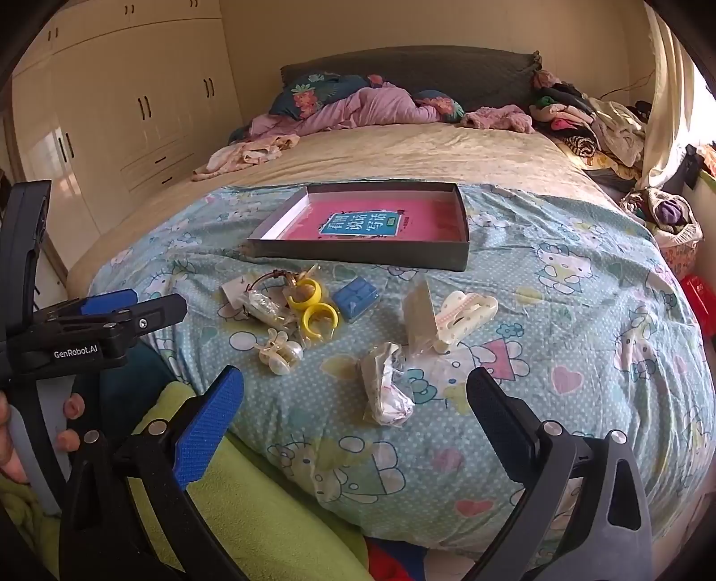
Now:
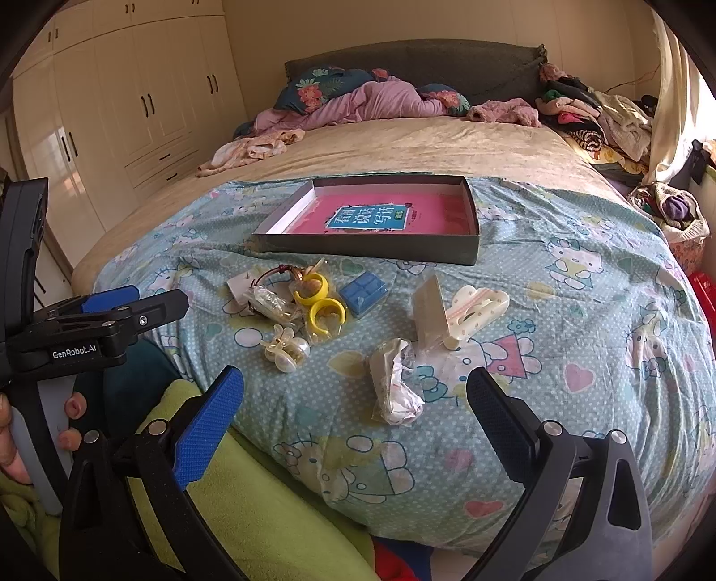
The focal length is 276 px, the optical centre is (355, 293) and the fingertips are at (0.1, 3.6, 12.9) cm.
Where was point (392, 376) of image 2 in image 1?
[383, 379]
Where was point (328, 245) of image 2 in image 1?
[321, 250]
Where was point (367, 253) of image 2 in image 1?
[359, 259]
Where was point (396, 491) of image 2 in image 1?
[388, 491]
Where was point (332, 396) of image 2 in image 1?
[324, 398]
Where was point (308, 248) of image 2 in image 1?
[301, 254]
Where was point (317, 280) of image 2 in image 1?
[310, 285]
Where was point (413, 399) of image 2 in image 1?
[403, 401]
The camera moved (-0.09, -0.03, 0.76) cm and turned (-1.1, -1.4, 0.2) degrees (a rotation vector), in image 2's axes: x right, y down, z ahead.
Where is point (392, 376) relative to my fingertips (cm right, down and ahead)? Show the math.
Same point in image 1: (383, 379)
Lens distortion: small
Corrected for the turn = (383, 379) rotated by (1.1, 1.4, -0.2) degrees = (390, 373)
Parallax in y = 373 - 376 = -3 px, too small to triangulate
Depth by eye ~ 20.5 cm
Right of the camera ~ 2.9 cm
Down from the camera ~ 6.4 cm
From the fingertips = (right, down, depth) - fingertips = (2.9, 6.4, 20.5) - (0.1, 3.6, 12.9) = (2.8, 2.8, 7.6) cm
Between the fingers? no
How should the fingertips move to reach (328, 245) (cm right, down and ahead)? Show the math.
Same point in image 1: (321, 250)
Lens distortion: small
Corrected for the turn = (321, 250) rotated by (1.1, 1.4, -0.2) degrees = (328, 245)
Parallax in x = 328 - 328 = 0 px, too small to triangulate
Depth by eye ~ 34.2 cm
Right of the camera ~ -3.4 cm
Down from the camera ~ -6.1 cm
From the fingertips = (right, down, depth) - fingertips = (-3.4, -6.1, 34.2) - (0.1, 3.6, 12.9) = (-3.5, -9.7, 21.3) cm
Between the fingers? no
